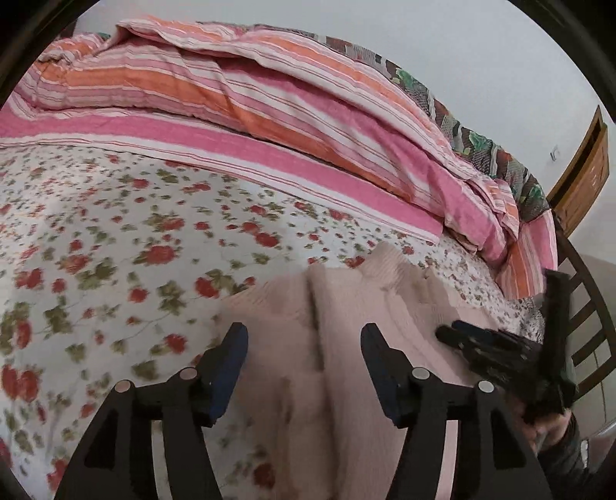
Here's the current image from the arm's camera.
<question>hey which is further back, the flowered bed sheet at (115, 239) or the striped quilt at (270, 126)</question>
<answer>the striped quilt</answer>
<question>need distance the flowered bed sheet at (115, 239) to the point at (231, 140)</question>
<answer>24.0 centimetres</answer>
<question>Please give distance of the point at (192, 191) from the striped quilt at (270, 126).</question>
<answer>17.1 centimetres</answer>
<question>Give me the range from the camera to the point at (129, 215).</question>
<answer>16.4 centimetres</answer>
<question>How far from the camera would you say the point at (192, 191) is?</question>
<answer>22.3 centimetres</answer>
<question>From this vantage point, how far off is the point at (231, 140)?</question>
<answer>30.9 centimetres</answer>
